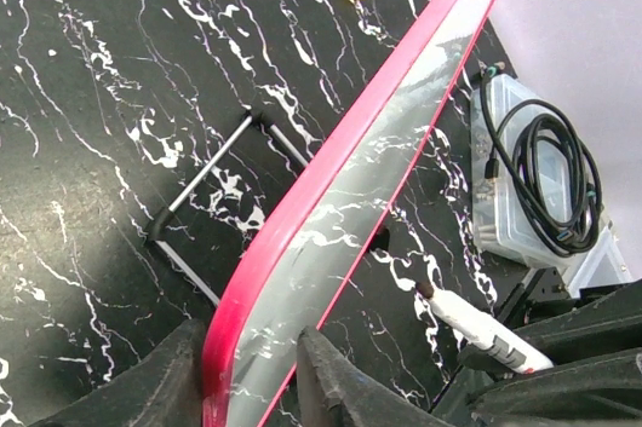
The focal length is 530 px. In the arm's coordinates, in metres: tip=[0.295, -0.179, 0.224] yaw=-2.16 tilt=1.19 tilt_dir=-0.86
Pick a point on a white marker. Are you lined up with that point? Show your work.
White marker: at (471, 322)
Where the gripper would land if it went straight down: (60, 359)
Offset right in the image ≈ 0.052 m
Offset up in the image ≈ 0.003 m
Image right, in the arm's axes = (cos(yaw), sin(yaw)) = (cos(-2.16), sin(-2.16)) = (-0.556, -0.831)
Image up, in the arm's axes = (-sin(yaw), cos(yaw)) = (0.831, -0.556)
Move = offset right · image right + offset up · image up = 0.052 · (-0.556, -0.831) + 0.003 · (0.831, -0.556) = (-0.026, -0.045) m
New position = tip + move = (0.295, -0.179) + (-0.026, -0.045) = (0.269, -0.224) m
Length of the move = √((-0.026)² + (-0.045)²) = 0.052 m
Lined up (within 0.02 m)? 0.052 ≥ 0.02, so no
